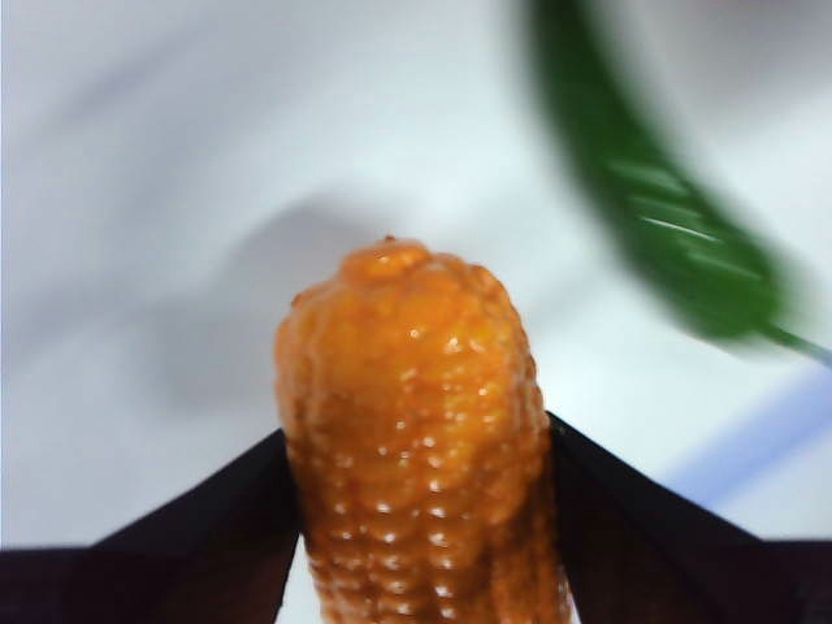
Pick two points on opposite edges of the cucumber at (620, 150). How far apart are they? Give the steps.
Actual span: about 12.1 cm
Edge pixels: (529, 25), (758, 339)
Span in the image = sqrt((758 - 529)^2 + (339 - 25)^2) = 389 px
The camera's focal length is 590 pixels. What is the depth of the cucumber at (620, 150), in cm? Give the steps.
Depth = focal length * actual span / span in the image = 590 * 12.1 / 389 = 18.4 cm
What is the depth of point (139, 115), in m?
0.15
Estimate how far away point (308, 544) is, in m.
0.10
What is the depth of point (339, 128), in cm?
16.2
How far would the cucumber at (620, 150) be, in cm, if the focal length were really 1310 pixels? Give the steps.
Depth = focal length * actual span / span in the image = 1310 * 12.1 / 389 = 40.7 cm
